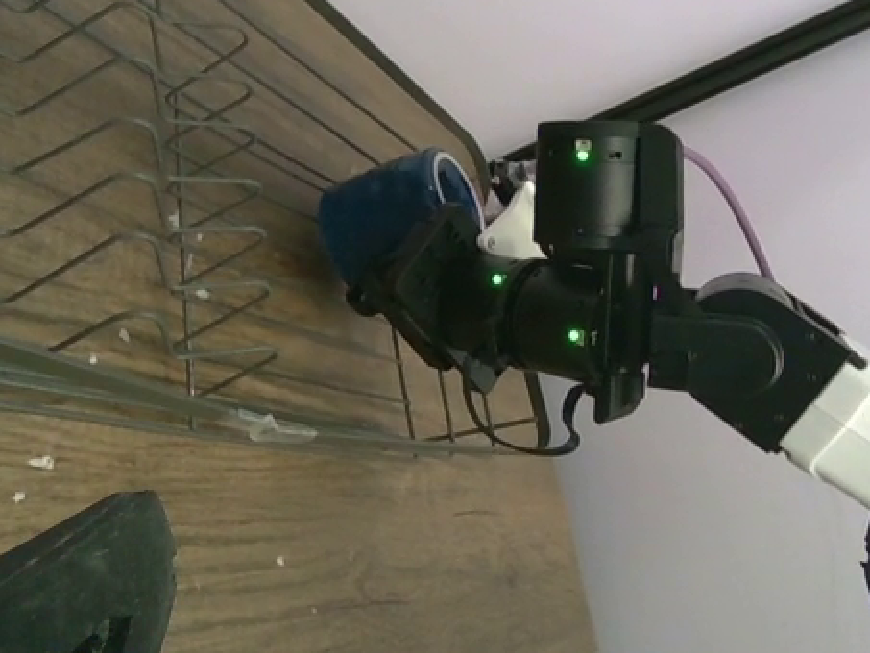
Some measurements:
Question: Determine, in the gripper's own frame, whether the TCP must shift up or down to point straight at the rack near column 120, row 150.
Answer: down

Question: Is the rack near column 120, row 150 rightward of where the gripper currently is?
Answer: no

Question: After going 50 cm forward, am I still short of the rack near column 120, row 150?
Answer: no

